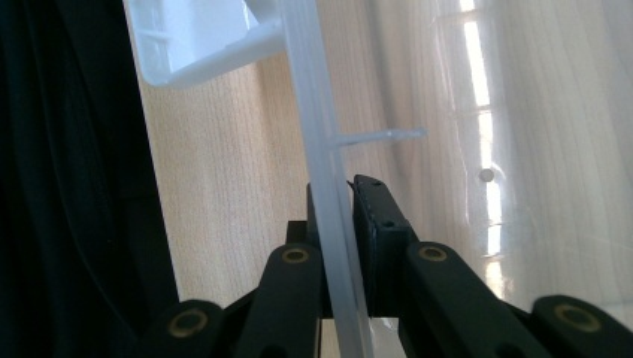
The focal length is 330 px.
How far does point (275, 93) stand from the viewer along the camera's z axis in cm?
15.4

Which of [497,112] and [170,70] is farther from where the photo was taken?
[497,112]

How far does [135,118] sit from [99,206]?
4.9 centimetres

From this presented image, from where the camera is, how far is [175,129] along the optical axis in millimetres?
157

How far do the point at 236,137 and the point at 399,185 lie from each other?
0.266 ft

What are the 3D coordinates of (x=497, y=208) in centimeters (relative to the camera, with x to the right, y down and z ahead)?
(8.6, 1.4, 15.4)

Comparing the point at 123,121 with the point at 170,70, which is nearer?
the point at 170,70

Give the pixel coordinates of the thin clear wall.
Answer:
(314, 112)

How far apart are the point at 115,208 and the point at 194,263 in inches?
2.12

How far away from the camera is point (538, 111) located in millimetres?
151

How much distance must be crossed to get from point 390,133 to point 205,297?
12.1cm

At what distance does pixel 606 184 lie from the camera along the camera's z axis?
5.95 inches

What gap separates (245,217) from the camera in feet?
0.52

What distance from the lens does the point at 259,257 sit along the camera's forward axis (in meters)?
0.16

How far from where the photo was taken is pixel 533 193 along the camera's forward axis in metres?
0.15

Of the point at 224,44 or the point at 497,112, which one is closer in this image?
the point at 224,44

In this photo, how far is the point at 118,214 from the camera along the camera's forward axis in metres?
0.17

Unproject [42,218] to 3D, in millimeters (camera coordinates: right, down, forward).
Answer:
(-133, 19, 156)
